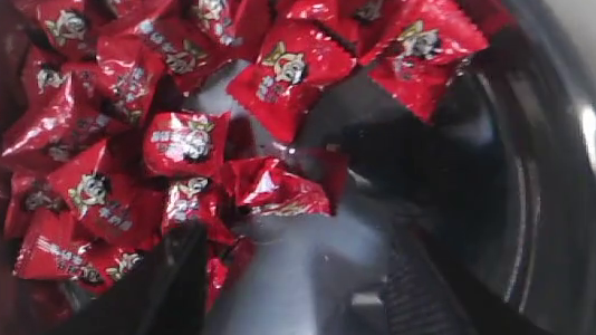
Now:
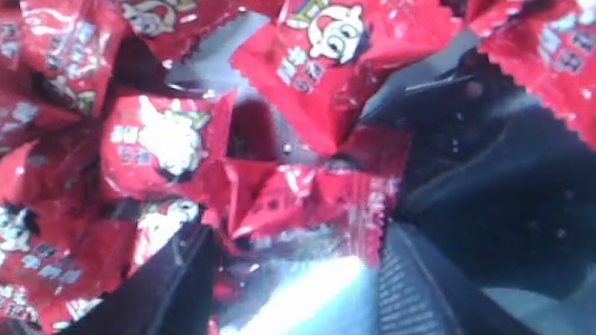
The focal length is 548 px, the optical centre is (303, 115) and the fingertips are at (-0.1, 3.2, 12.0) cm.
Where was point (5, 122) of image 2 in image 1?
[91, 125]
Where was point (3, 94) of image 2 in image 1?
[90, 109]
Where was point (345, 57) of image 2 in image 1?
[295, 80]
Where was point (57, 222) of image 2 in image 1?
[121, 187]
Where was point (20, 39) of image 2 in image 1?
[94, 79]
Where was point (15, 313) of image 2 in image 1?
[72, 271]
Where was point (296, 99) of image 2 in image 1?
[267, 109]
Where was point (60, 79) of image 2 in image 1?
[120, 103]
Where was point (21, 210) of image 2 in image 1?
[102, 177]
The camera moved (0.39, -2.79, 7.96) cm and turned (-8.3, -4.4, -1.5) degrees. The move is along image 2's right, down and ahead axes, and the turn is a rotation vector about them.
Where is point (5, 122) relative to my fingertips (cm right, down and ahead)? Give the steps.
Same point in image 1: (91, 125)
Lens distortion: small
Corrected for the turn = (91, 125) rotated by (8.3, 4.4, 1.5) degrees = (137, 41)
Parallax in x = 137 - 5 = 132 px
Pixels from centre = 137 - 303 = -166 px
Depth = (focal length * move right - pixels from centre * move ahead) / parallax = (548 * 0.39 - (-166) * 7.96) / 132 = (213.72 - (-1321.36)) / 132 = 1535.08 / 132 = 11.6 cm
Right of the camera = (x - centre x) * depth / focal length = (5 - 303) * 11.6 / 548 = -6.3 cm
Down from the camera = (y - centre y) * depth / focal length = (122 - 115) * 11.6 / 548 = 0.1 cm
Offset = (right, down, depth) - fingertips = (-6.3, 0.1, 11.6) - (-0.1, 3.2, 12.0) = (-6.2, -3.1, -0.4) cm
If I closed now, would that point be between the fingertips? no
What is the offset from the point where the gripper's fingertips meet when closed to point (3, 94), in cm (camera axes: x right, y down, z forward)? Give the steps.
Same point in image 1: (90, 109)
Lens distortion: small
Corrected for the turn = (90, 109) rotated by (8.3, 4.4, 1.5) degrees = (136, 25)
Parallax in x = 136 - 3 = 133 px
Pixels from centre = 136 - 303 = -167 px
Depth = (focal length * move right - pixels from centre * move ahead) / parallax = (548 * 0.39 - (-167) * 7.96) / 133 = (213.72 - (-1329.32)) / 133 = 1543.04 / 133 = 11.6 cm
Right of the camera = (x - centre x) * depth / focal length = (3 - 303) * 11.6 / 548 = -6.4 cm
Down from the camera = (y - centre y) * depth / focal length = (94 - 115) * 11.6 / 548 = -0.4 cm
Offset = (right, down, depth) - fingertips = (-6.4, -0.4, 11.6) - (-0.1, 3.2, 12.0) = (-6.3, -3.6, -0.4) cm
If I closed now, would that point be between the fingertips? no
